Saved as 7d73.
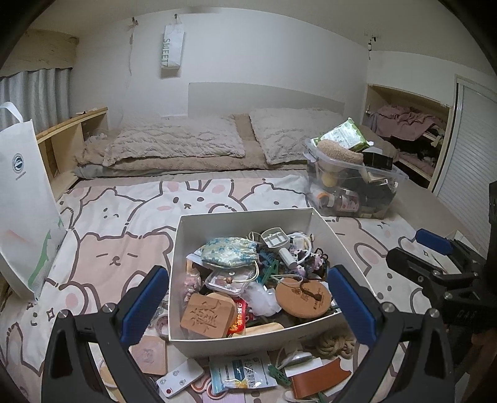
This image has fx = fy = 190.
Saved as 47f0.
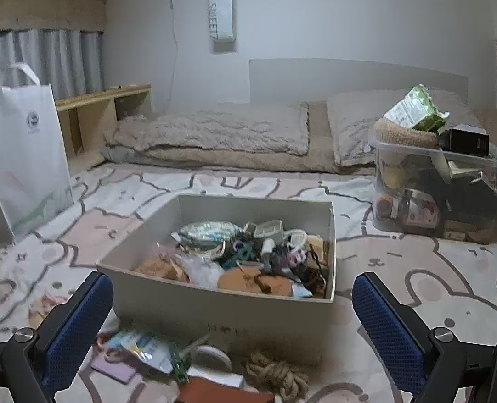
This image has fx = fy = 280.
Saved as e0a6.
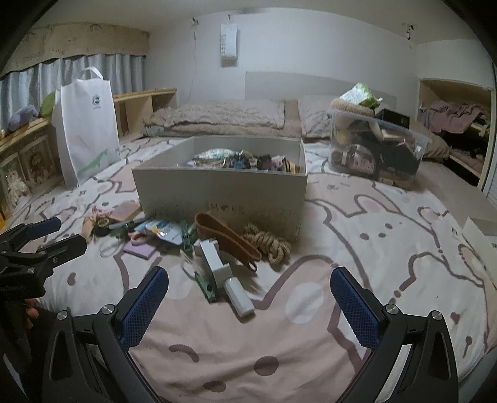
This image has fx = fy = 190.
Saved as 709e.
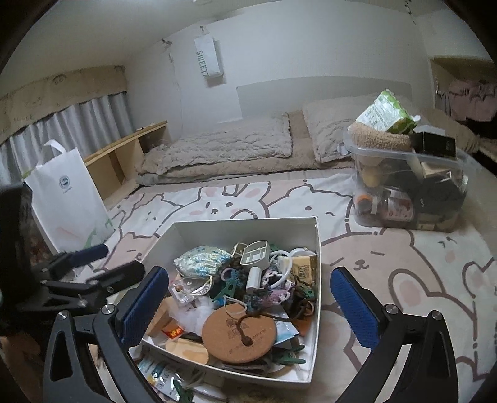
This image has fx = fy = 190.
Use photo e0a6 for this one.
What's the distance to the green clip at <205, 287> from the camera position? 8.7 inches
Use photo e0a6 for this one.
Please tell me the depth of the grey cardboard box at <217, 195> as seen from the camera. 11.4 inches
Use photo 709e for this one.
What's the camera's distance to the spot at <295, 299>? 9.8 inches
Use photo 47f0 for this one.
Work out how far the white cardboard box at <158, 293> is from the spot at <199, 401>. 5.5 inches
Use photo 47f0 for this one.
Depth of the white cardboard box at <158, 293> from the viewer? 12.6 inches
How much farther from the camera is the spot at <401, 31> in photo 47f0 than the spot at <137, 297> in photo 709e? 38.3 inches
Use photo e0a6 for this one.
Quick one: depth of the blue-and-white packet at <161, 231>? 11.3 inches
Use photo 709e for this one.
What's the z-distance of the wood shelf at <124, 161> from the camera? 40.6 inches
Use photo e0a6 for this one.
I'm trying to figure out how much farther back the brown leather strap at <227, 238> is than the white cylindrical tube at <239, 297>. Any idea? 1.5 inches
